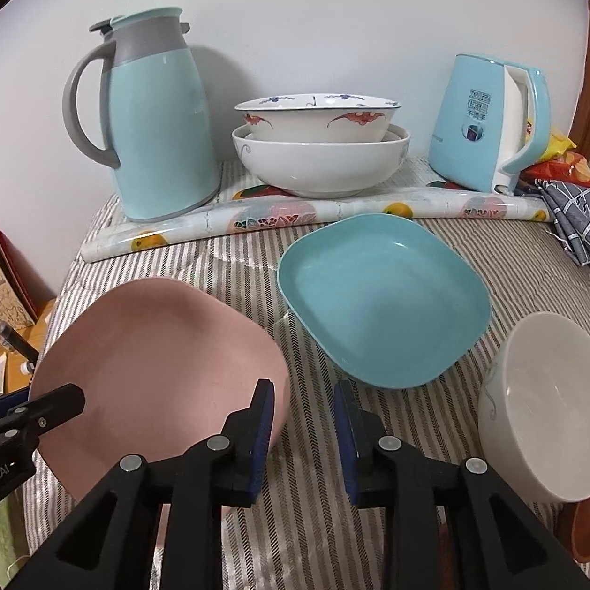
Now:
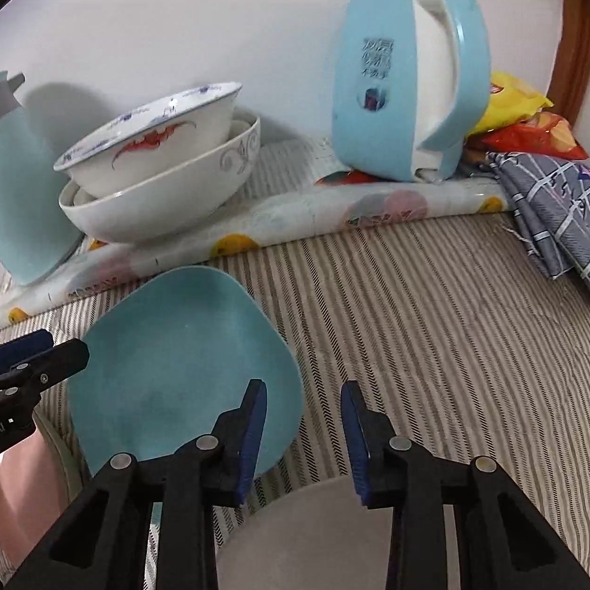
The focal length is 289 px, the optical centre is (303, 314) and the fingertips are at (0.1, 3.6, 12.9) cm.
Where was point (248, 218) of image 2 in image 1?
[405, 195]
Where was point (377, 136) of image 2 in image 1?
[471, 158]
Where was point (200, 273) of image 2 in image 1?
[393, 219]
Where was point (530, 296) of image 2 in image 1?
[568, 275]
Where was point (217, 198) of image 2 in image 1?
[382, 177]
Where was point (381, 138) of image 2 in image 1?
[473, 160]
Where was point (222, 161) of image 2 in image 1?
[400, 150]
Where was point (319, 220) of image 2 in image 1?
[450, 206]
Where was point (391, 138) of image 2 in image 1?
[481, 161]
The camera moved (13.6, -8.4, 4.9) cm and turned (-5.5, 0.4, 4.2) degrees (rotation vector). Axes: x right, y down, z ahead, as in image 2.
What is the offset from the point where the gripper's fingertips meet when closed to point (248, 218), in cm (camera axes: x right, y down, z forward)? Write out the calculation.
Match in image 1: (405, 195)
Lens distortion: too large to triangulate
Depth by eye ≈ 20.9 cm
Right of the camera ≈ -4.2 cm
Down from the camera ≈ -7.3 cm
Offset = (right, down, depth) - fingertips = (-4.2, -7.3, 20.9) - (0.1, 3.6, 12.9) = (-4.3, -10.9, 8.0) cm
Would closing now pinch that exact spot? no
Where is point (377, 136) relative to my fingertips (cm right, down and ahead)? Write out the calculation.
Match in image 1: (471, 158)
Lens distortion: too large to triangulate
Depth by eye ≈ 22.1 cm
Right of the camera ≈ 6.8 cm
Down from the camera ≈ -16.3 cm
Offset = (right, down, depth) - fingertips = (6.8, -16.3, 22.1) - (0.1, 3.6, 12.9) = (6.7, -19.9, 9.2) cm
Would closing now pinch that exact spot? no
